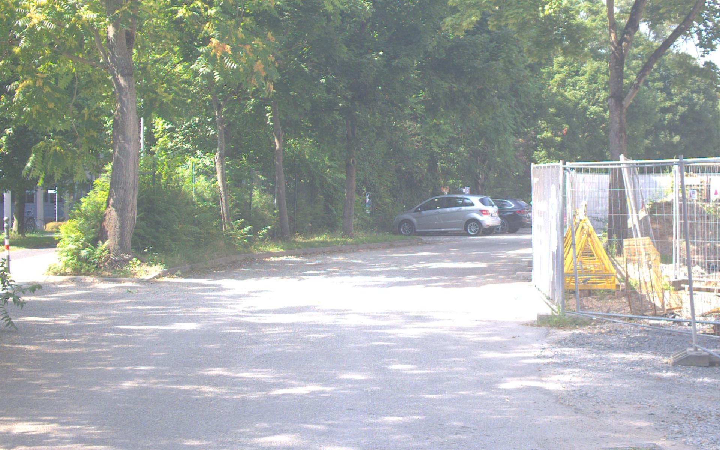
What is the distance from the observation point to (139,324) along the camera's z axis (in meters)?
15.5

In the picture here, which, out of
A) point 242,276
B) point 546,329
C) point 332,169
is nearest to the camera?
point 546,329

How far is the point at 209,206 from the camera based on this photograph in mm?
29098

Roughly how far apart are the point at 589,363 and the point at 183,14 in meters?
16.2

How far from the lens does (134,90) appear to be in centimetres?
2269

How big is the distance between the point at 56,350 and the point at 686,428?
6.53 metres

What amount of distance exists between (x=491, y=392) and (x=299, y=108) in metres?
22.1

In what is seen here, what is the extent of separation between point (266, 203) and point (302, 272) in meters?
10.8

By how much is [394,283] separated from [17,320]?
8196 mm

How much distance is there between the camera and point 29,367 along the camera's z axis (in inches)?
458

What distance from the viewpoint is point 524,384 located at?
36.9 ft

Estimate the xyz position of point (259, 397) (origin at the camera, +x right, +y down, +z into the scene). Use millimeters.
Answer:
(-770, 1383, 10094)

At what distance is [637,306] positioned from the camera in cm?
1812

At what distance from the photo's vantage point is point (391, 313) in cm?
1731

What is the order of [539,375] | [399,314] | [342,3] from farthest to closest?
1. [342,3]
2. [399,314]
3. [539,375]

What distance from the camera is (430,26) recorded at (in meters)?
33.7

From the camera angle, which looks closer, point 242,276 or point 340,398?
point 340,398

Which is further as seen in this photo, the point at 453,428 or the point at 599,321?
the point at 599,321

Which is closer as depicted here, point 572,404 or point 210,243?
point 572,404

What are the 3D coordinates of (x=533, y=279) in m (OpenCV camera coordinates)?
(3.11, 1.03, 22.66)

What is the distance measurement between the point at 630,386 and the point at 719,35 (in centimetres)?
1742

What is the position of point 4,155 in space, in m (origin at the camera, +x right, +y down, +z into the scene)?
(-10.15, -1.85, 36.93)

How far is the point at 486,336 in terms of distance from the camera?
582 inches
